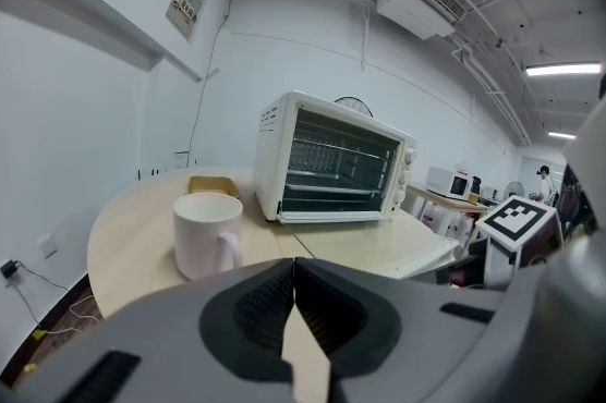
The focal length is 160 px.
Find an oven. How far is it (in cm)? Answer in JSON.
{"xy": [334, 163], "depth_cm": 61.9}
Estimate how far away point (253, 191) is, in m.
0.53
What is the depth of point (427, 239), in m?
0.37
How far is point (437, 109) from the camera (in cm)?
189.5
